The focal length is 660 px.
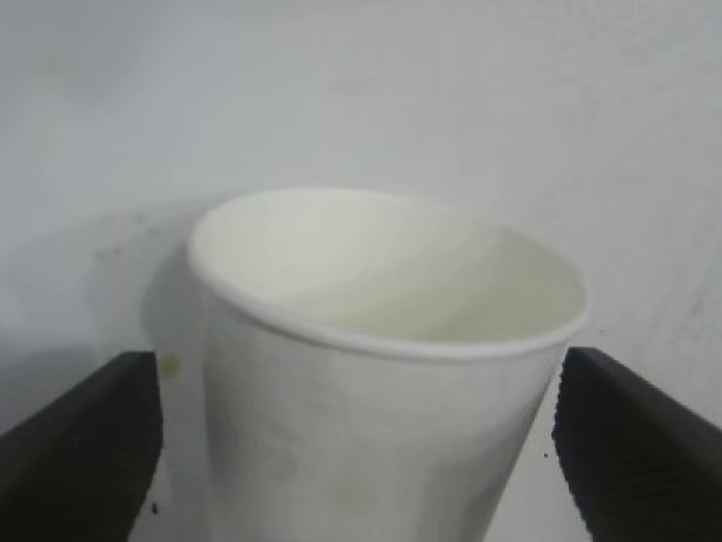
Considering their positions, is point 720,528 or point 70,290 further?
point 70,290

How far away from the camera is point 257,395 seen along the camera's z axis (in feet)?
0.325

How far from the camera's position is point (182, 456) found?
16.3cm

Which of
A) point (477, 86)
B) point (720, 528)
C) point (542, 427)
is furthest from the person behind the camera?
point (542, 427)

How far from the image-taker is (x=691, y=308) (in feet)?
0.516

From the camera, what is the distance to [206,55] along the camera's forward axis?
5.29 inches

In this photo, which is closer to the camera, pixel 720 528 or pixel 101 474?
pixel 720 528

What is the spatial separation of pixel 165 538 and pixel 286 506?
0.081 m

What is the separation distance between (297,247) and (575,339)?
0.229ft

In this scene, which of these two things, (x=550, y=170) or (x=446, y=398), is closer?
(x=446, y=398)

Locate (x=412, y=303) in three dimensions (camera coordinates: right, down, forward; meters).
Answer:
(0.011, 0.007, 0.147)

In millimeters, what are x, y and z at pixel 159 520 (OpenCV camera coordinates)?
(-50, 62, 168)

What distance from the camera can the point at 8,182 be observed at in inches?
5.52

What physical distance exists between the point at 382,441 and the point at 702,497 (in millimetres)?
41

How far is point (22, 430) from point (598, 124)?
12.3 centimetres

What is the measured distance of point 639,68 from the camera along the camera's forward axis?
0.140 metres

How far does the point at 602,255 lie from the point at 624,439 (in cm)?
6.3

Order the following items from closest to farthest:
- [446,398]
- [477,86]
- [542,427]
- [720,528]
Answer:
[720,528]
[446,398]
[477,86]
[542,427]

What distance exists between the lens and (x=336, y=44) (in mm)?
135

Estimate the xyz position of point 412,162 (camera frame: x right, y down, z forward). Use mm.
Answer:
(11, -24, 143)

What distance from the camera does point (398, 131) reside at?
0.462 ft

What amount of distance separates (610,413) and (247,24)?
0.326 feet

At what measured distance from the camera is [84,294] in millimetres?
148
